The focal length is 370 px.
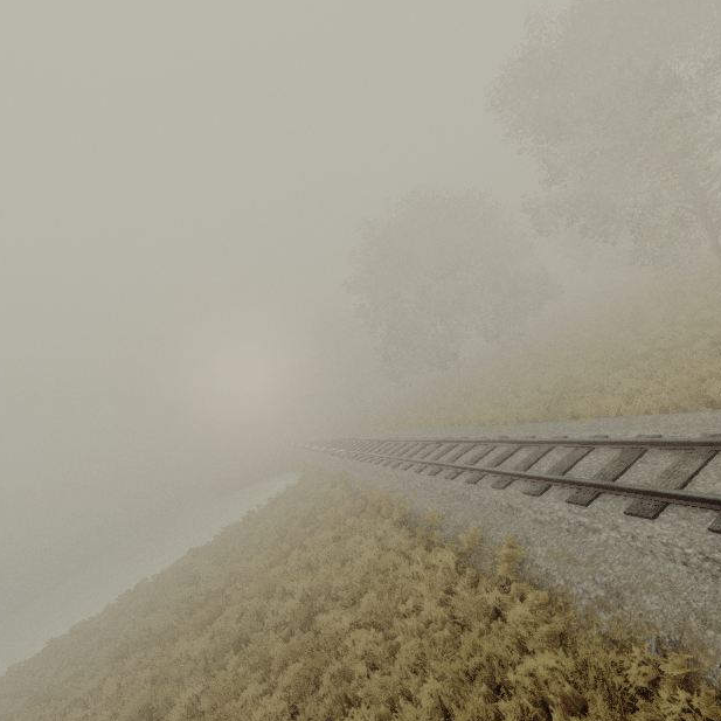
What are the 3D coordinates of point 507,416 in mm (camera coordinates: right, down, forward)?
(5708, 2166, 14457)

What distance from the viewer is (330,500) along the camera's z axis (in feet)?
58.4

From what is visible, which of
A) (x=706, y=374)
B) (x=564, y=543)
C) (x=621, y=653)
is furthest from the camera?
(x=706, y=374)

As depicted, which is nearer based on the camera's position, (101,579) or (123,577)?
(123,577)

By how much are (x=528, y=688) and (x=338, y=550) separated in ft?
25.1

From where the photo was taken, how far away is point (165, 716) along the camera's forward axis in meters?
8.54

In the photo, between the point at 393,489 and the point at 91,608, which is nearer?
the point at 393,489

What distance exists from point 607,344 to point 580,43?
15510 mm

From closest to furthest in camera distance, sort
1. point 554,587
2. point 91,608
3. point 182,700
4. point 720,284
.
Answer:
1. point 554,587
2. point 182,700
3. point 720,284
4. point 91,608

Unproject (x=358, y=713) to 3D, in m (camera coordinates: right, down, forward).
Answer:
(-0.03, 5.69, 6.06)

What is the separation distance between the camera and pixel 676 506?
5780 millimetres

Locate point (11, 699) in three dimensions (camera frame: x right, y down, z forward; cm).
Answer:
(-1383, 1342, 1491)

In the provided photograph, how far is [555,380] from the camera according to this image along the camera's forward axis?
55.5ft

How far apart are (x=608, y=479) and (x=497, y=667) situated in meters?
4.08

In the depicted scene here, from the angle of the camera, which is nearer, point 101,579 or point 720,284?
point 720,284

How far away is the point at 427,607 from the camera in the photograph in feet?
23.1

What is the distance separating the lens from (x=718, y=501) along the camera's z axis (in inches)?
207
